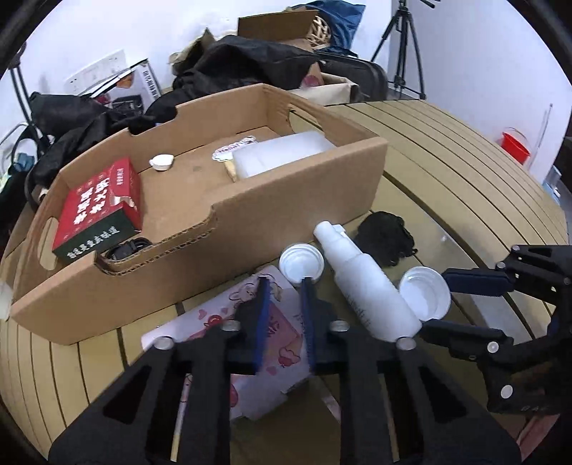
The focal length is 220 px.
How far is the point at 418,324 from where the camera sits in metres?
0.097

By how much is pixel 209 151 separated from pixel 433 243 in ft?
0.872

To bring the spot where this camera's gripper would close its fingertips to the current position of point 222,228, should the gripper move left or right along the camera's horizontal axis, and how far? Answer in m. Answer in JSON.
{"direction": "left", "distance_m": 0.030}

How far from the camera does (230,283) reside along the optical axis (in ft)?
0.473

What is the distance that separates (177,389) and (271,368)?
0.170ft

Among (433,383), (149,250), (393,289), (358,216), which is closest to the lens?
(433,383)

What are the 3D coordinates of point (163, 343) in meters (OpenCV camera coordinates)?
(-0.044, 0.042, 0.064)

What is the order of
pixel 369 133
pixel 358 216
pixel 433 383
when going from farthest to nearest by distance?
pixel 358 216 → pixel 369 133 → pixel 433 383

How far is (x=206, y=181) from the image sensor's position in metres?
0.215

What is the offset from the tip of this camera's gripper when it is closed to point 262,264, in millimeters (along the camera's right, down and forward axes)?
(-15, -10, 20)

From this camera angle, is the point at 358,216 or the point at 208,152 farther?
the point at 208,152

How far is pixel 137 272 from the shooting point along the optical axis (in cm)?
9.5

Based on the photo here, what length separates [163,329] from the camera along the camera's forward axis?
0.352ft

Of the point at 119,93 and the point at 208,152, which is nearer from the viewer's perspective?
the point at 208,152

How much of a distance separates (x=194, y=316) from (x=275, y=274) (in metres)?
0.056

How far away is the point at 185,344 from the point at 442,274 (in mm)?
163

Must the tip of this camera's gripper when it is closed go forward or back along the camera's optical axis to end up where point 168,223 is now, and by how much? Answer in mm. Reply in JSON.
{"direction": "forward", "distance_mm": 51}

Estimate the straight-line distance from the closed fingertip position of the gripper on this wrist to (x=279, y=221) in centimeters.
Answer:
3.9

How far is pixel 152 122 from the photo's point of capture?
349 mm

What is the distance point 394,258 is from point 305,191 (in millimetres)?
76

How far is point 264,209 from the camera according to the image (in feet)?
0.372

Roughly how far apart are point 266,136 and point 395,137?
18.9 cm

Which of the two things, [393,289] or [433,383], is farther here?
[393,289]

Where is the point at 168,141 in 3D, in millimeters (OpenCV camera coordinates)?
(-145, -109, 235)

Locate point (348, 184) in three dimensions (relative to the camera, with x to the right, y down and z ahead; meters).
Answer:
(0.042, -0.029, 0.136)

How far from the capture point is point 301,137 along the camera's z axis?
0.182 m

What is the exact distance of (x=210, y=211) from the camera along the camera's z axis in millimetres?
98
